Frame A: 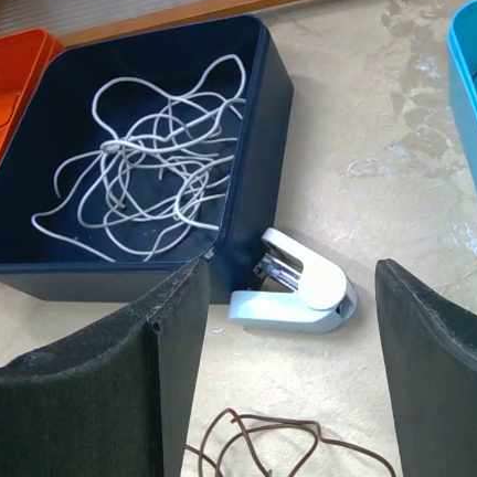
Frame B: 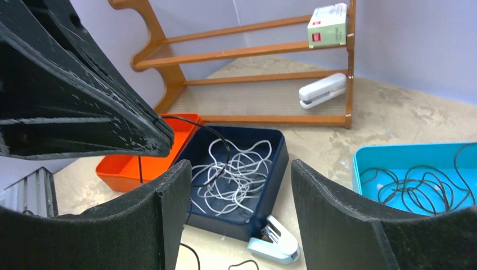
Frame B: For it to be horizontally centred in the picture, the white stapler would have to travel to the left.
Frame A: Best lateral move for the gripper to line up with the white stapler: right.
